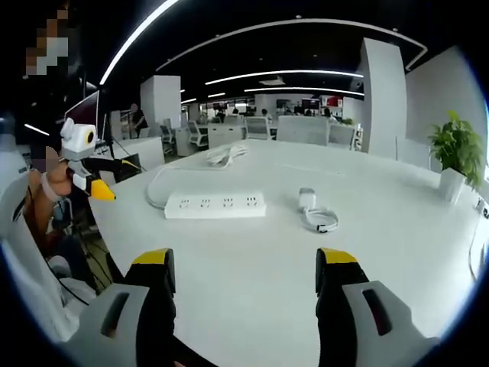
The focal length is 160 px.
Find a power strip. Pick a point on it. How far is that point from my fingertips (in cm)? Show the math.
Where the fingertips would meet: at (258, 248), depth ≈ 12.8 cm
Power strip: at (245, 204), depth ≈ 30.9 cm
Ahead = object depth − fingertip depth = 30.9 − 12.8 = 18.1 cm
Right of the fingertips ≈ -1.0 cm
Down from the fingertips ≈ -1.2 cm
Distance = √(ahead² + right² + down²) = √(18.1² + (-1.0)² + (-1.2)²) = 18.2 cm
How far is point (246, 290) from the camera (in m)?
0.165
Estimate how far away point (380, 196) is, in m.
0.345
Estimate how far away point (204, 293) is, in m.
0.159
